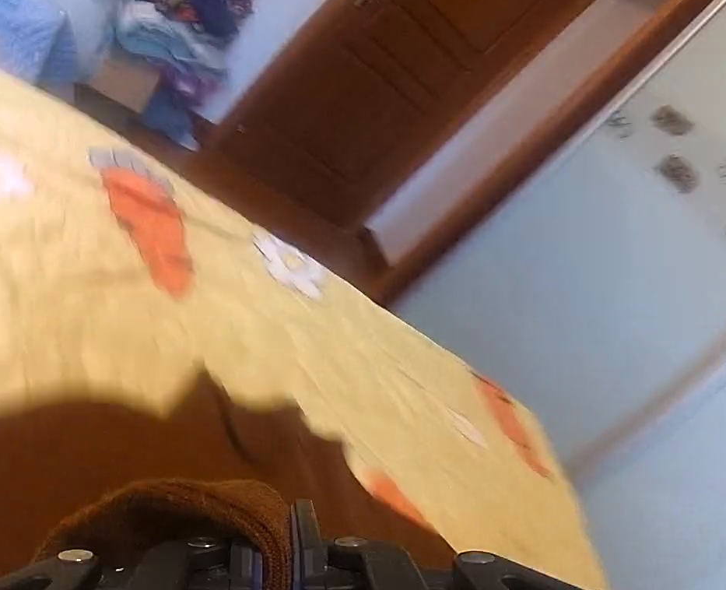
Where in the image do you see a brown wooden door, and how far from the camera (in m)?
[425,35], 2.322 m

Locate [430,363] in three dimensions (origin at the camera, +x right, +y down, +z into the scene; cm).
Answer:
(8.6, 8.6, 73.6)

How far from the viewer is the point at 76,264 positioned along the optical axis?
0.37 meters

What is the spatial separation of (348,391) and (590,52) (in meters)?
2.30

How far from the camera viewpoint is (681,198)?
3.861ft

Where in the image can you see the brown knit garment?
(199, 502)

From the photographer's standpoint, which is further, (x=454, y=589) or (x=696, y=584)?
(x=696, y=584)

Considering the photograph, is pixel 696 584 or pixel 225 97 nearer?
pixel 696 584

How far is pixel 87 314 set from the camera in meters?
0.34

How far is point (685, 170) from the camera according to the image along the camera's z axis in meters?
1.19

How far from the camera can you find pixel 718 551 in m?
0.80

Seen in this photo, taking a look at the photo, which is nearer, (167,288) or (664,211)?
(167,288)

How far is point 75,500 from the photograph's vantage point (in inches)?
9.62

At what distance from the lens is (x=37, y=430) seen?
254mm

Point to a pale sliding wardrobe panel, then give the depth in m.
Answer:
(713, 292), 1.035 m

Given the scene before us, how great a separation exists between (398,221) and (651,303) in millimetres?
1699

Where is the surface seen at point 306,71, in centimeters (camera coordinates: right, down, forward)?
(-20.4, -92.4, 228.5)

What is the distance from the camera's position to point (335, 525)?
37.0 cm

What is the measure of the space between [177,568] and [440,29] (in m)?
2.56

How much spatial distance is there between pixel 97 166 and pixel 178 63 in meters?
1.47
